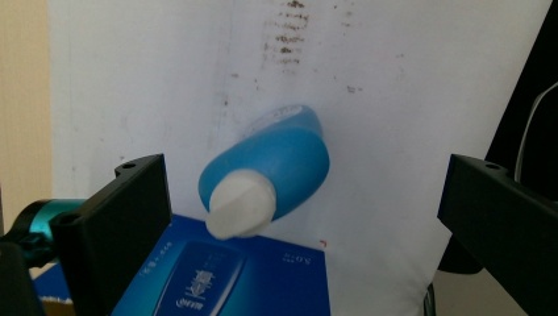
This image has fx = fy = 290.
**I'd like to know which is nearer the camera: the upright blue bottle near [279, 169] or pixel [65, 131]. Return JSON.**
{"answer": "upright blue bottle near [279, 169]"}

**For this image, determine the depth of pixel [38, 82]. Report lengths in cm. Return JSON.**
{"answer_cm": 33.2}

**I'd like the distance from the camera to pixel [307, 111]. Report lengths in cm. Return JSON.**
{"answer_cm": 30.7}

